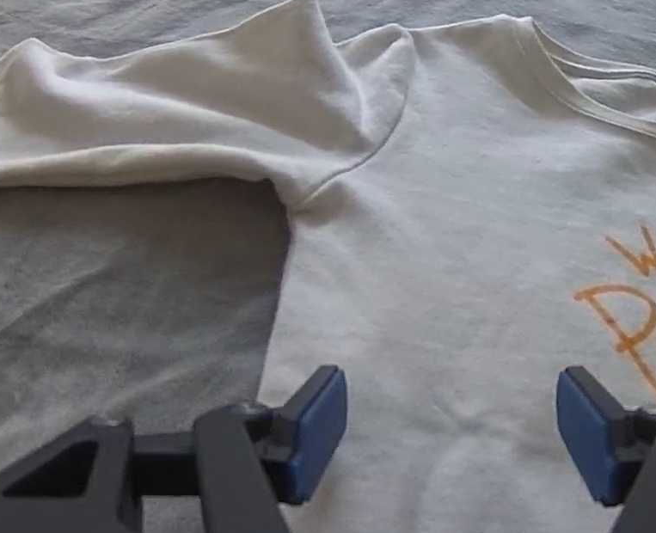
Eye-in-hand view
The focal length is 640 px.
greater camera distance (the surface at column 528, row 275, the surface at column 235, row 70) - The surface at column 235, row 70
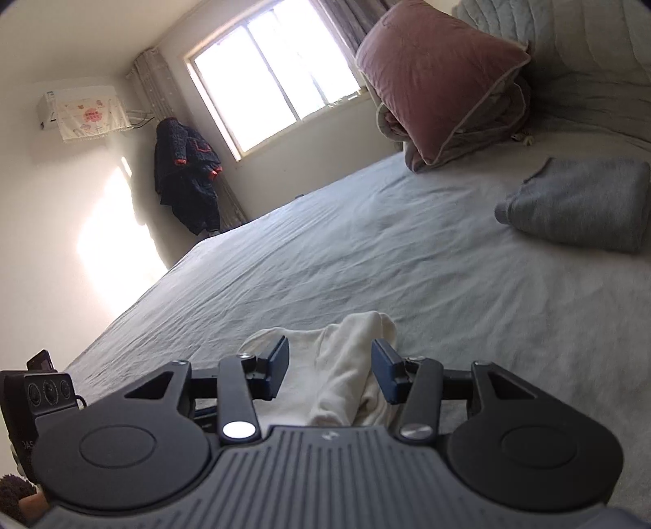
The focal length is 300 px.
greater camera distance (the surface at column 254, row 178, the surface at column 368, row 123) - The surface at column 254, row 178
